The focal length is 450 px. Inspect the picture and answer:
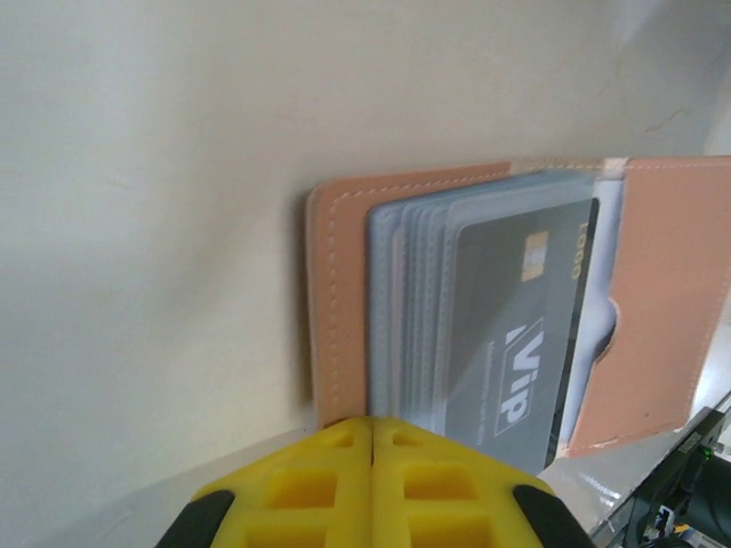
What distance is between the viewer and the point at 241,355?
77 millimetres

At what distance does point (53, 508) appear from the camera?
64 mm

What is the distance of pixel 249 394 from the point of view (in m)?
0.08

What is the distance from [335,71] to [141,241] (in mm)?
41

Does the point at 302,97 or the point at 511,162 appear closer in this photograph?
the point at 302,97

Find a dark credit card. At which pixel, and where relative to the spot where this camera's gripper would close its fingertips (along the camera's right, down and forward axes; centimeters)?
(520, 336), offset (3.6, -2.0, 1.5)

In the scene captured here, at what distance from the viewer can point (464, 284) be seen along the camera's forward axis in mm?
91

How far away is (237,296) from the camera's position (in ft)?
0.24

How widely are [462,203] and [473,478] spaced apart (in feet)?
0.16

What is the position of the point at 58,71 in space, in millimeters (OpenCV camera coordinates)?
(-36, -24, 52)

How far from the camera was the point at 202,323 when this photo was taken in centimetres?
7.1

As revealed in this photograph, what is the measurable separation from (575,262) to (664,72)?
0.10m

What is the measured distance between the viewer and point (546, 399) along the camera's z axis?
0.414 feet

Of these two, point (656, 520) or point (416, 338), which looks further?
point (656, 520)

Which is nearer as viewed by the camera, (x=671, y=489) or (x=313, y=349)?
(x=313, y=349)

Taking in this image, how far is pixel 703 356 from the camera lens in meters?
0.17

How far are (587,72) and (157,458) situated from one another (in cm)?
14.0

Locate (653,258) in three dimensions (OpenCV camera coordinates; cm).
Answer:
(8.9, -0.5, 13.8)
